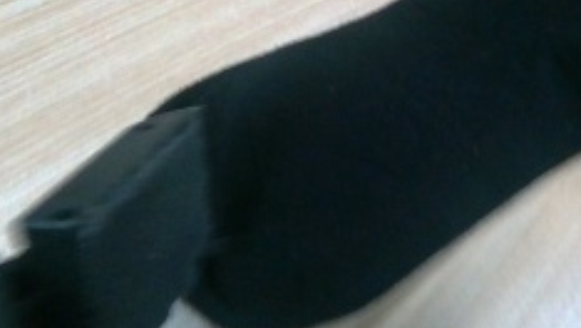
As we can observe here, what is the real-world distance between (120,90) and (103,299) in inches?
4.62

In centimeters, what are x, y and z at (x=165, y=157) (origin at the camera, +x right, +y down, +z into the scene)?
(-1.9, -0.1, 8.6)

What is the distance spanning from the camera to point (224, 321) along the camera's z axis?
5.55 inches

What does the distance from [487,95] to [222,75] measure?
0.085m

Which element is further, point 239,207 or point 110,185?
point 239,207

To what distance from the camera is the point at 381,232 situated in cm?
15.0

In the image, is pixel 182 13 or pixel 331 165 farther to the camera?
pixel 182 13

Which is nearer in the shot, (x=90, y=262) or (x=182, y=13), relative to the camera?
(x=90, y=262)

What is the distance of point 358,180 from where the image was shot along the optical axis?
155 millimetres

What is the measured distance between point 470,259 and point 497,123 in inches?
1.82

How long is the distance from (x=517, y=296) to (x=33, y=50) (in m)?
0.168

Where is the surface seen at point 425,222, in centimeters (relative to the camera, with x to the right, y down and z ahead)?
(3.9, 1.7, 15.2)

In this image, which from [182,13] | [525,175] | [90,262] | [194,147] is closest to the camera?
[90,262]

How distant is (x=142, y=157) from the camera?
0.282ft

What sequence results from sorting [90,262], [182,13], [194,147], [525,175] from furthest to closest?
[182,13] > [525,175] > [194,147] > [90,262]

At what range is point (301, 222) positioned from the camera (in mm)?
150

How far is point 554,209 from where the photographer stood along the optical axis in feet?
0.517

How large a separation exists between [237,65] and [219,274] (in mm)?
61

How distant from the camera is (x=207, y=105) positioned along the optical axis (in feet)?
0.496

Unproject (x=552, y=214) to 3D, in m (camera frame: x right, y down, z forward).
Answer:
(0.081, 0.016, 0.157)

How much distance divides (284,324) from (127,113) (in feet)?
0.266

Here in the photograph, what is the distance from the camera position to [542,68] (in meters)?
0.174

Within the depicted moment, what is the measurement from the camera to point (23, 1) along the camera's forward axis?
0.198m
